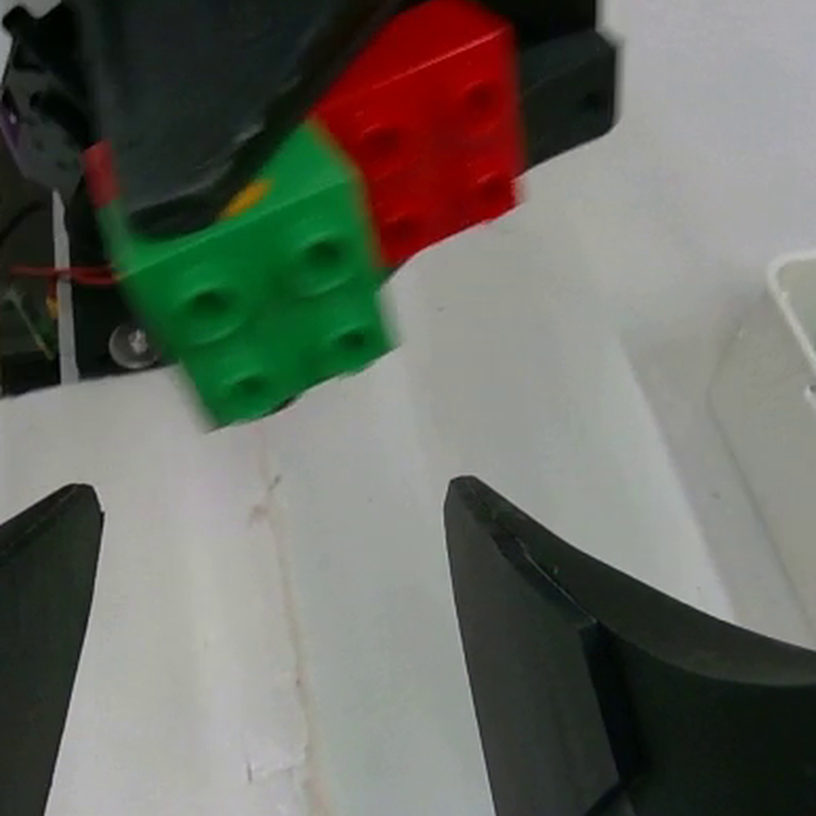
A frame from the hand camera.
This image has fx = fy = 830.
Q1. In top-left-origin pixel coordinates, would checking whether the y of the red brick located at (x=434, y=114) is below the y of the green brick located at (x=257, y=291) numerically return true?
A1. Yes

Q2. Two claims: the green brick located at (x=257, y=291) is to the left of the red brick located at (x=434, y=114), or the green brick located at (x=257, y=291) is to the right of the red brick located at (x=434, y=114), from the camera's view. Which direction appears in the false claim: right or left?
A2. Right

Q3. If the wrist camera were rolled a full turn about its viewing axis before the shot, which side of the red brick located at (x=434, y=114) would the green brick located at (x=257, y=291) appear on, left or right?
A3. Left

